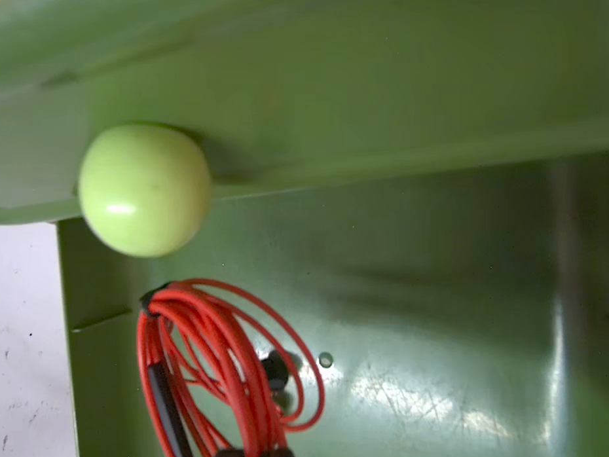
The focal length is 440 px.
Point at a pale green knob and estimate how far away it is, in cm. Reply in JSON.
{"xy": [147, 171], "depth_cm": 7.1}
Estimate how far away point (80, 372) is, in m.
0.193
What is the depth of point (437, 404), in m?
0.169
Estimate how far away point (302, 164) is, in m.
0.088
